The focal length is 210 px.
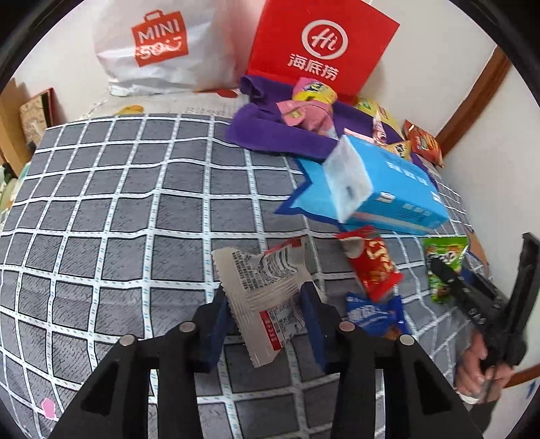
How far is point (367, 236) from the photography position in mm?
162

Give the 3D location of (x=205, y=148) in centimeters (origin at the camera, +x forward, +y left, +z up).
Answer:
(19.4, 6.3, 8.8)

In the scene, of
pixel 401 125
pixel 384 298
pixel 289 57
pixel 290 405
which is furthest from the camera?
pixel 401 125

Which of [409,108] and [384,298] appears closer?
[384,298]

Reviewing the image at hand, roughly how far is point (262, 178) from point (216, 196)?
50 mm

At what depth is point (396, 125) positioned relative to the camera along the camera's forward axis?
408mm

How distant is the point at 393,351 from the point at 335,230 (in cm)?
13.4

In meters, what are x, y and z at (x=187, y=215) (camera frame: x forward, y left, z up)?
(0.152, 0.061, 0.014)

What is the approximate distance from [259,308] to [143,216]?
11.0 cm

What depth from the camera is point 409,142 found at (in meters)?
0.241

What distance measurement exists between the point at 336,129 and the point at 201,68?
253 millimetres

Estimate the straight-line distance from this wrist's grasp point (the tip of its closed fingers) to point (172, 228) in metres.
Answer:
0.079

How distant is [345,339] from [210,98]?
0.357 m

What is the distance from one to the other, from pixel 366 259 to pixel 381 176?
0.252 feet

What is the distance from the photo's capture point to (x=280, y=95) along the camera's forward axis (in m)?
0.319

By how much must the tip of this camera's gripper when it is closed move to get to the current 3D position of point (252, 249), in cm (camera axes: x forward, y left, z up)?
(2.2, 1.0, 2.4)

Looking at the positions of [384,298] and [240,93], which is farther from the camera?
[240,93]

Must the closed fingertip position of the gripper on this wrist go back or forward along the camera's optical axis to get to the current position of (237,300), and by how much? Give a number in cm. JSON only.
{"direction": "back", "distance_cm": 2.4}

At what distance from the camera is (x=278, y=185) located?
0.195m

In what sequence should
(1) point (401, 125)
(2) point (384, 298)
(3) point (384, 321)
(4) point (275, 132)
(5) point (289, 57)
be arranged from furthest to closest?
1. (1) point (401, 125)
2. (5) point (289, 57)
3. (4) point (275, 132)
4. (2) point (384, 298)
5. (3) point (384, 321)

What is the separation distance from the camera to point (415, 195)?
0.170 m

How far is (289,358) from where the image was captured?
112 millimetres

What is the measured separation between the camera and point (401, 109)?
43.8 centimetres

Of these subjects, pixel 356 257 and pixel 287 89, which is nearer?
pixel 356 257

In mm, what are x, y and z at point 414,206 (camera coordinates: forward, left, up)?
(168, -149, 28)

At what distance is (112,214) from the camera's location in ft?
0.436

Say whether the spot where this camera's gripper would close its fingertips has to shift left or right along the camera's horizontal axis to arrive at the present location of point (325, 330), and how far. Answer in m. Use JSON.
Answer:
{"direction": "right", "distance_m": 0.025}
